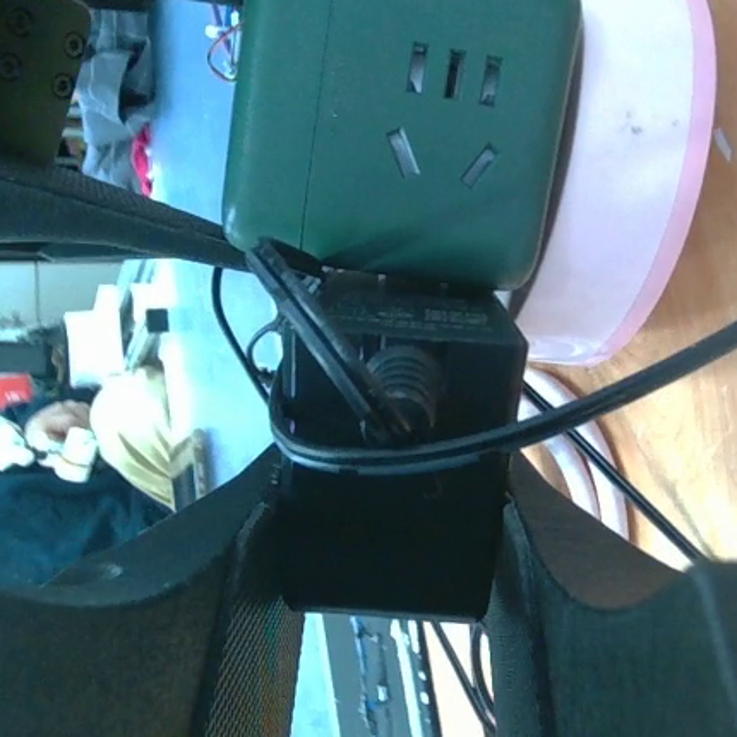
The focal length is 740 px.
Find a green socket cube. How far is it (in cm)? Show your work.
Location: (408, 45)
Edges: (236, 82), (561, 136)
Span in pixels = √((561 − 236)² + (136 − 82)²) = 329 px
Actual span ≈ 5.6 cm
Distance from the camera = focal length × actual span / span in pixels = 740 × 5.6 / 329 = 12.6 cm
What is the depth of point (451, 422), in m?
0.102
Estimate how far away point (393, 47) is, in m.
0.122
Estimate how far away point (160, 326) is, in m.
0.852
